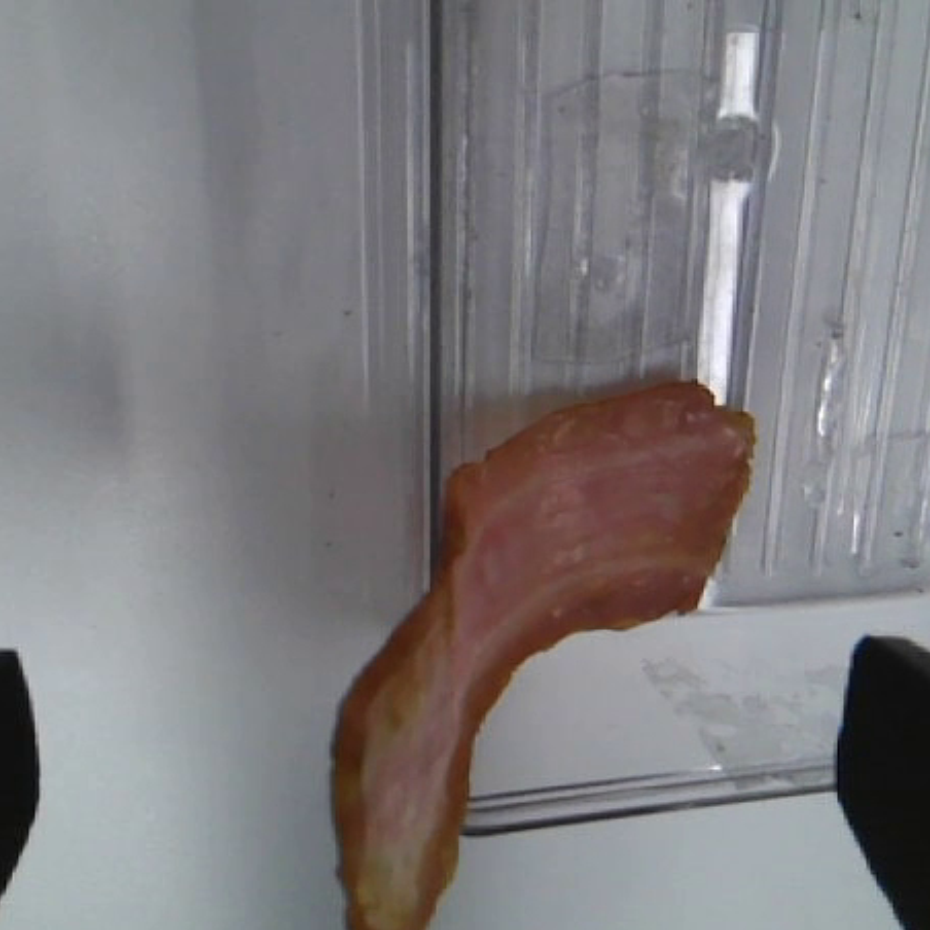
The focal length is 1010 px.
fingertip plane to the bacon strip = 0.073 meters
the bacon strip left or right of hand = Right
